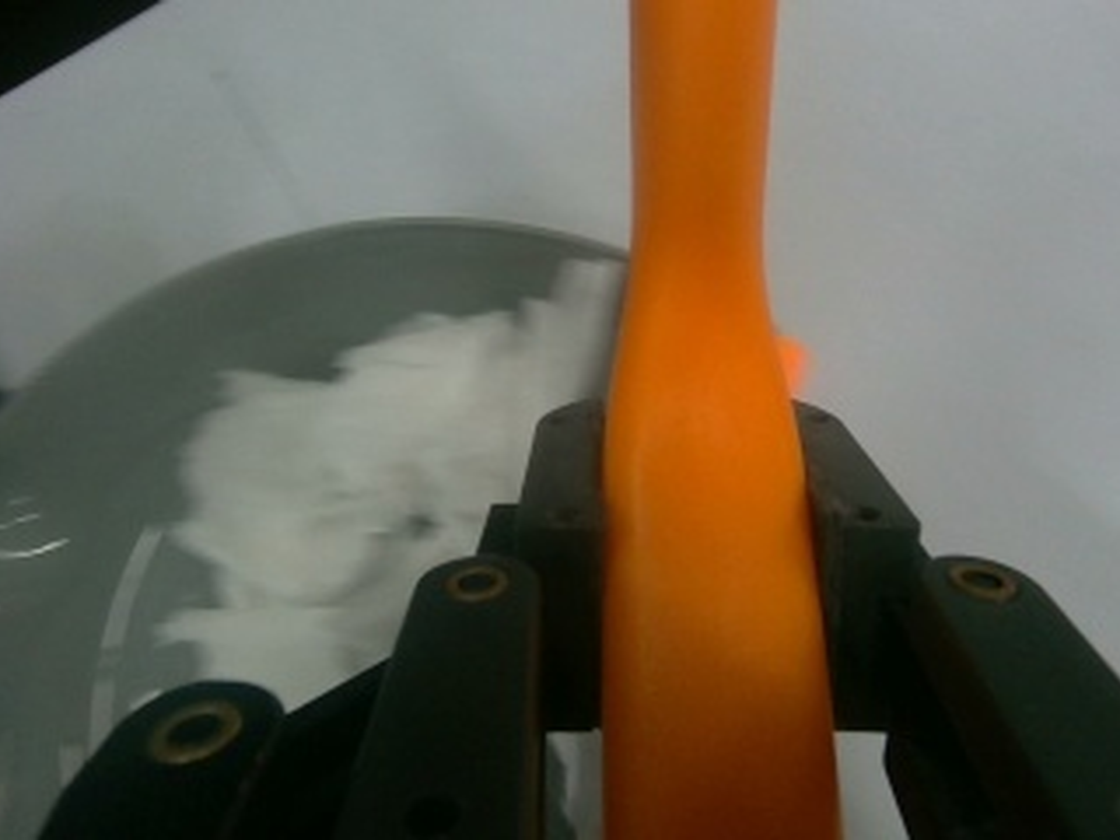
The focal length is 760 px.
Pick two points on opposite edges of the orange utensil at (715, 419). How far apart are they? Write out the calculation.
True size ≈ 2.1 cm
Opposite edges: (611, 423), (793, 417)
Apparent size = √((793 - 611)² + (423 - 417)²) = 182 px
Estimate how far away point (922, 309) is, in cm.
16.2
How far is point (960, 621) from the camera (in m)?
0.064
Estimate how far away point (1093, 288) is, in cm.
15.6
